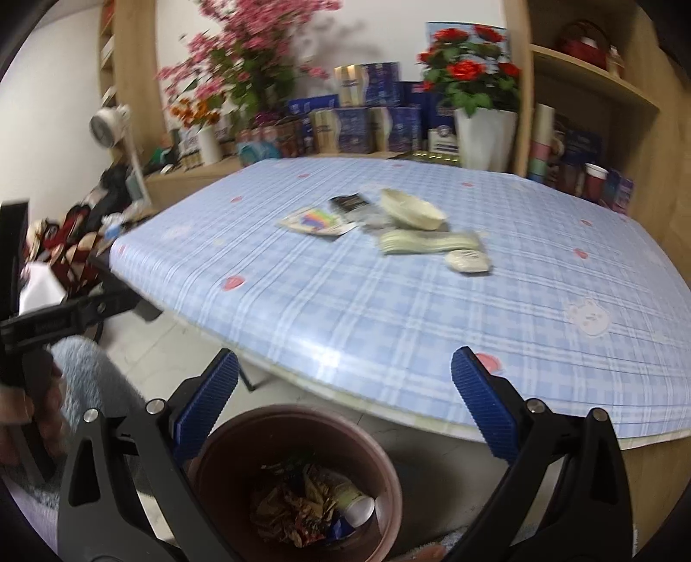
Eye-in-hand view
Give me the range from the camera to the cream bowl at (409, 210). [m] 0.285 meters
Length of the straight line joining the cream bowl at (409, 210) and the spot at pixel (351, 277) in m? 0.102 meters
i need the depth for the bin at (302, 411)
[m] 0.304 meters
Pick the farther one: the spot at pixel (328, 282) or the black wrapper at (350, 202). the black wrapper at (350, 202)
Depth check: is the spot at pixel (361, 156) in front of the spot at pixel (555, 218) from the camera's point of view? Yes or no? no
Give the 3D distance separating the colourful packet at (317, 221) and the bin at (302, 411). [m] 0.250 meters
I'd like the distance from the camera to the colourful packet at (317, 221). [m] 0.352 meters
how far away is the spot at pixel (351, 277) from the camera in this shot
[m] 0.262 meters
